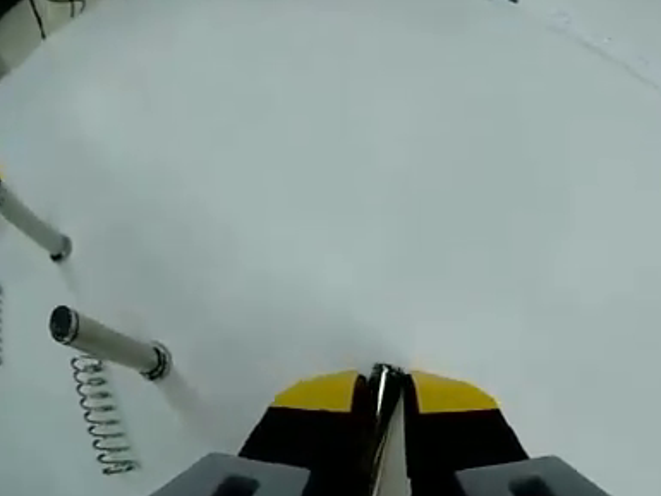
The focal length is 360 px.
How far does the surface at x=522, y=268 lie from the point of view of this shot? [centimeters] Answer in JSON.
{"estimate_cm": 14.0}
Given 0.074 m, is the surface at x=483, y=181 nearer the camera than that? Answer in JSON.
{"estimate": false}
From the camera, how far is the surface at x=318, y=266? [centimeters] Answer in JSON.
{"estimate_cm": 15.1}
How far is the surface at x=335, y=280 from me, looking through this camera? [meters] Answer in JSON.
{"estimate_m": 0.147}
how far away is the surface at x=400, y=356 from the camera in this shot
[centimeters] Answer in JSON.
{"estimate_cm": 13.0}
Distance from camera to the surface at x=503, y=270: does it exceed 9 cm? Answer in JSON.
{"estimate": true}
